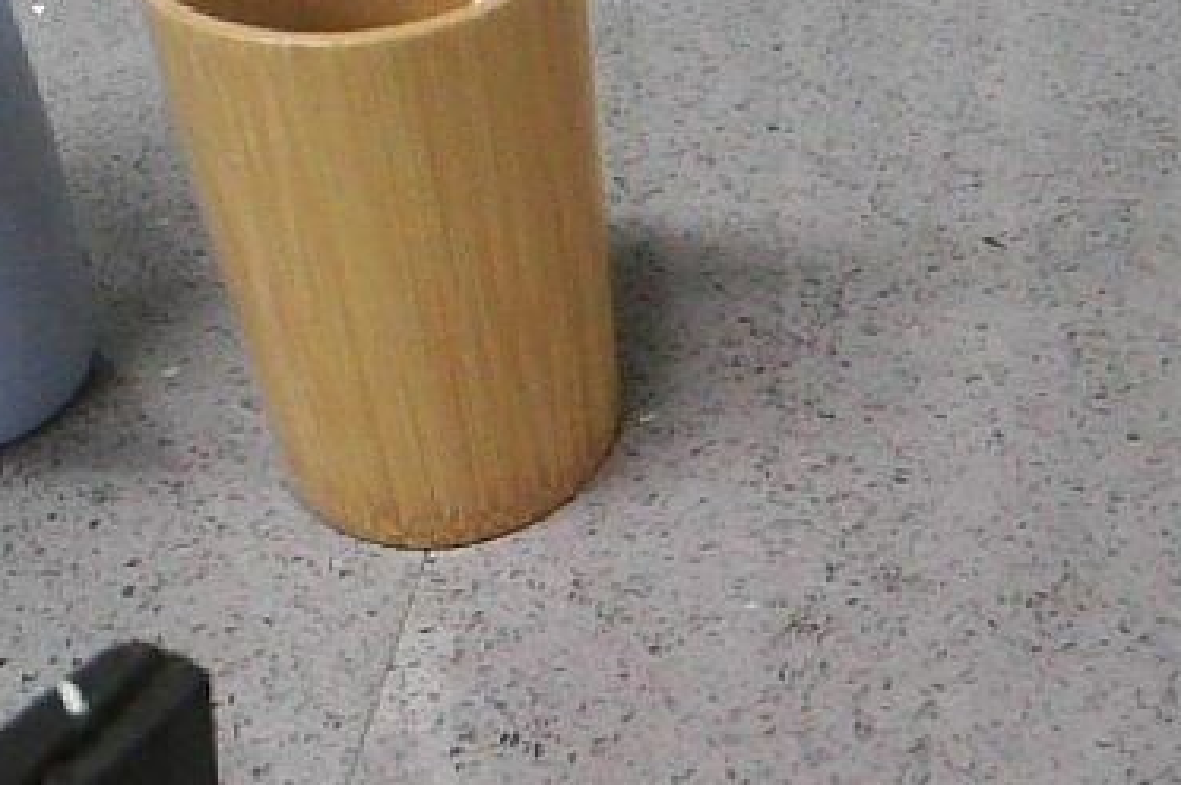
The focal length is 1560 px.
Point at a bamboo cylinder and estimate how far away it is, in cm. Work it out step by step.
Location: (394, 140)
Endpoints: (218, 240), (596, 122)
Apparent span = √((596 - 218)² + (240 - 122)²) = 396 px
Physical span ≈ 7.6 cm
Distance from the camera = focal length × physical span / apparent span = 1560 × 7.6 / 396 = 29.9 cm
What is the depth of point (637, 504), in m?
0.351
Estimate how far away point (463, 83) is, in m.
0.272
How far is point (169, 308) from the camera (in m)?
0.408
